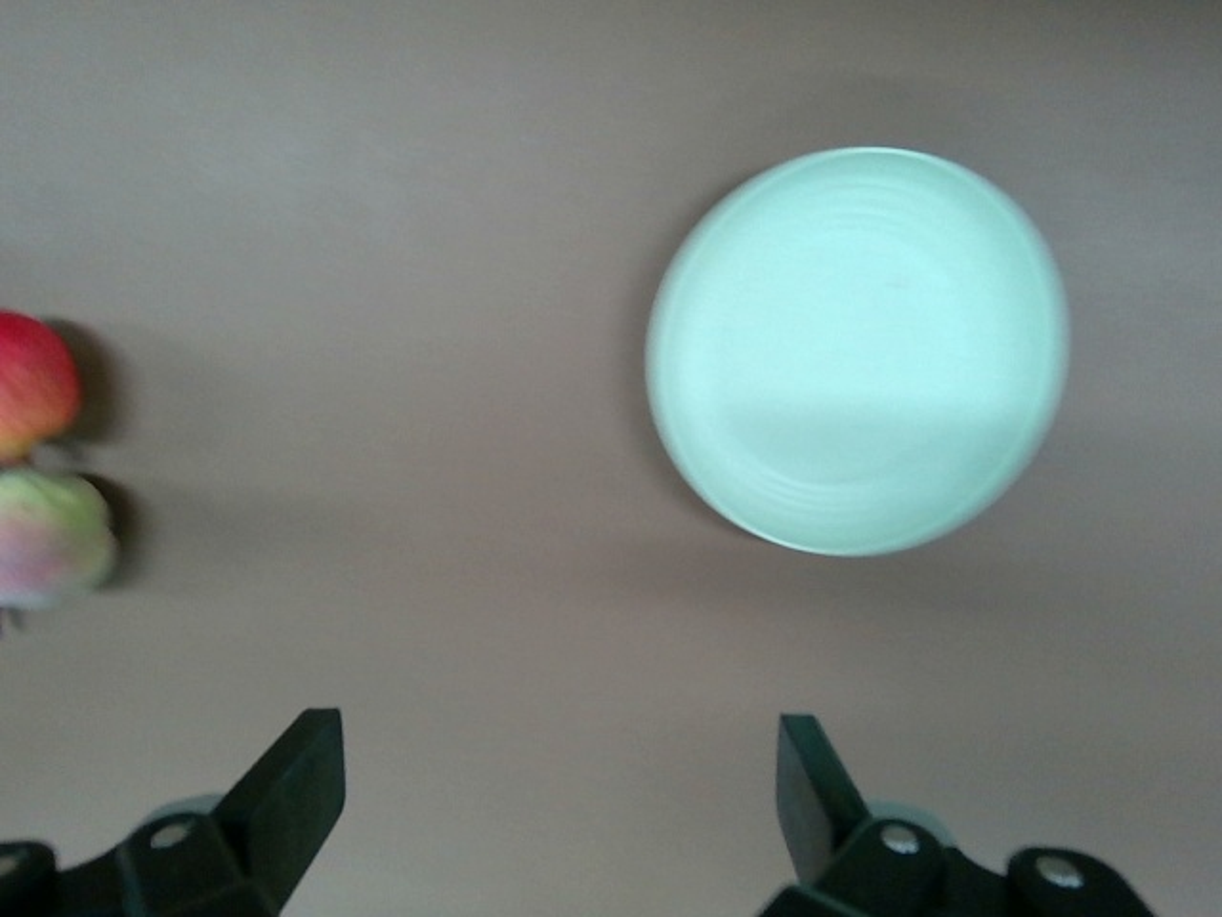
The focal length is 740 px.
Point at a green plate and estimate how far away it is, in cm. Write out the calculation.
Pixel: (860, 350)
Endpoints: (856, 148), (856, 554)
Size in pixels = 554 − 148 = 406 px
Physical size ≈ 22.9 cm
Distance from the camera = focal length × physical size ÷ size in pixels = 740 × 22.9 ÷ 406 = 41.7 cm
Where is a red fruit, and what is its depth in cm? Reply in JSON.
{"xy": [35, 383], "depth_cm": 40.1}
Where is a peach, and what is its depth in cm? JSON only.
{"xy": [50, 537], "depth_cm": 42.0}
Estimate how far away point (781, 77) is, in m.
0.400
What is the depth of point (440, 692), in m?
0.490
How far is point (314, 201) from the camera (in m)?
0.421
